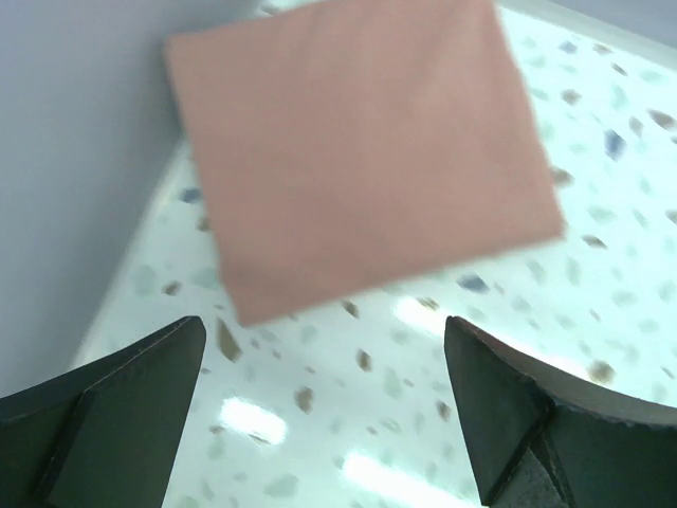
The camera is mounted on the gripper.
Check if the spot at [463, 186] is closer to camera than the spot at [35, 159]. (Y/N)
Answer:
N
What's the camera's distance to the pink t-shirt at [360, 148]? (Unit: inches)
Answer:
11.2 in
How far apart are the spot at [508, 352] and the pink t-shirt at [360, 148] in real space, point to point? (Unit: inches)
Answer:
8.1 in
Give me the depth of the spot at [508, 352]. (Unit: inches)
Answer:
4.2 in
